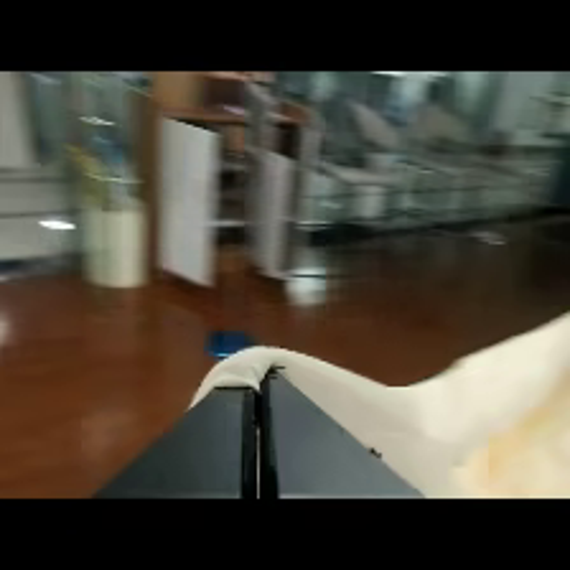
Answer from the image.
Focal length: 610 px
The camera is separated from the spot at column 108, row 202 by 159 centimetres.
